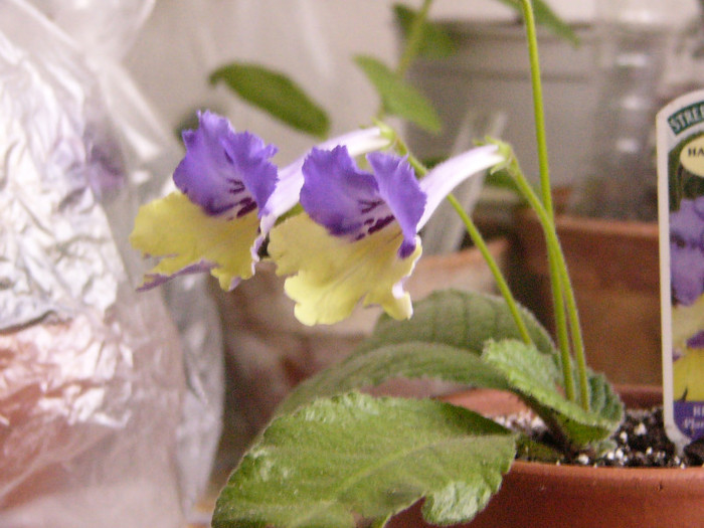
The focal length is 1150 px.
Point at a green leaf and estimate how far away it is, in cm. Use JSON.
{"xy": [426, 346], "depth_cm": 30.8}
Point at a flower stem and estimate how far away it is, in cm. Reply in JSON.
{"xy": [554, 278], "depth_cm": 29.5}
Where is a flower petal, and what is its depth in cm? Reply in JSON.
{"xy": [341, 270], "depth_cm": 24.5}
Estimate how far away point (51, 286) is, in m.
0.33
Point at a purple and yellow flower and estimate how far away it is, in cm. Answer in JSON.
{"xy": [222, 202], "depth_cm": 26.0}
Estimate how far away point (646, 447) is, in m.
0.30
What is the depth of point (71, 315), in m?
0.33
